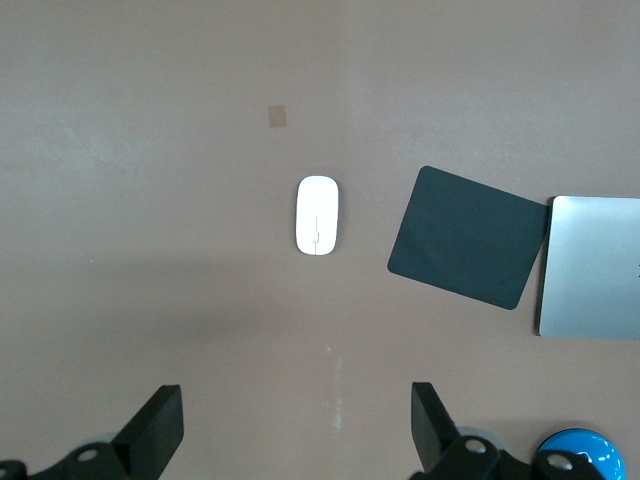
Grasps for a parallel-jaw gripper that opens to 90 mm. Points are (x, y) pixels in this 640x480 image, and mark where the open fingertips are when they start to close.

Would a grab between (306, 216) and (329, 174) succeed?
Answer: No

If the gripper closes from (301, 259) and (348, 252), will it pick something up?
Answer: No

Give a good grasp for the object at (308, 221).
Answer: [[290, 213], [344, 217]]

